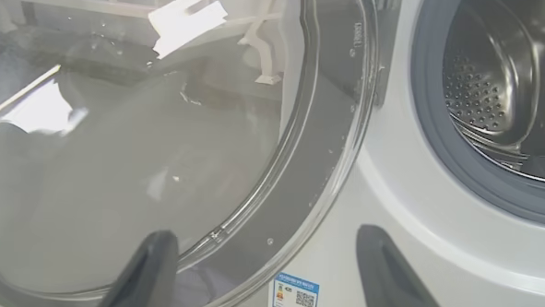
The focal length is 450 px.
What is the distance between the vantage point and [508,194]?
461mm

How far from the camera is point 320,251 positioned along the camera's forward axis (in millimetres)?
562

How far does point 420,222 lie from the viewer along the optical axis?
506 millimetres

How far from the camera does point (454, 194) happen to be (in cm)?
48.1

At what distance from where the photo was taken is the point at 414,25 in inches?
16.47

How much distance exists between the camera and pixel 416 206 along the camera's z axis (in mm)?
501

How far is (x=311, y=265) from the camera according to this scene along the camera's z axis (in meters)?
0.579

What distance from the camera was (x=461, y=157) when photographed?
458 mm
